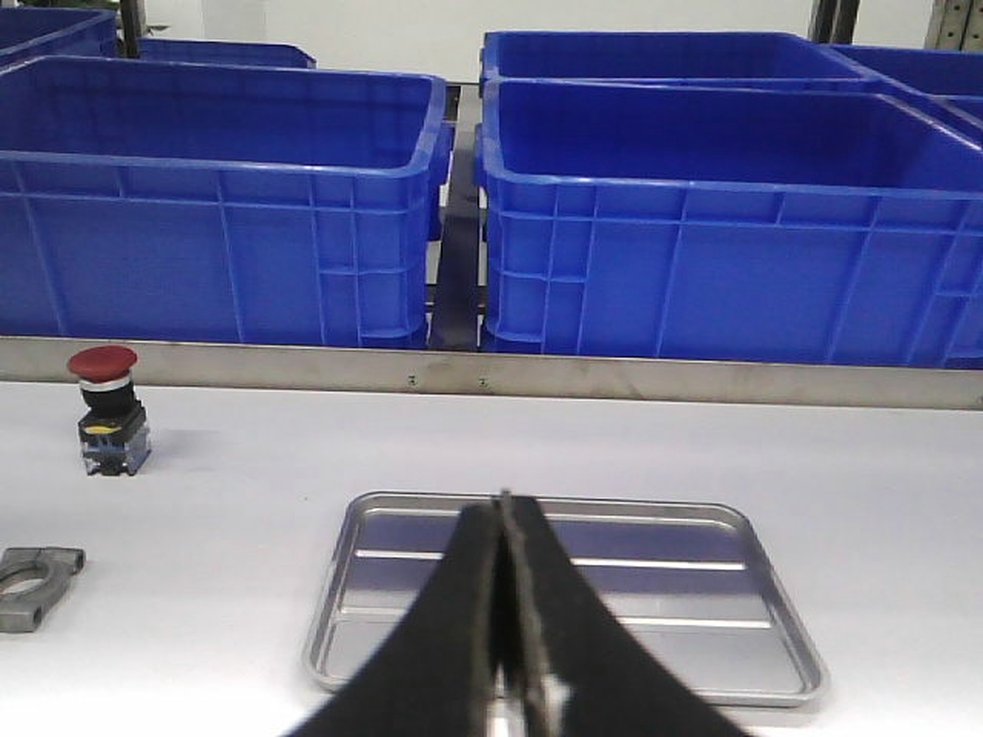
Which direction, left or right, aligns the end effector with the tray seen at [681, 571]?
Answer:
right
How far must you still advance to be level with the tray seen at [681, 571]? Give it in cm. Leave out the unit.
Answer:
25.1
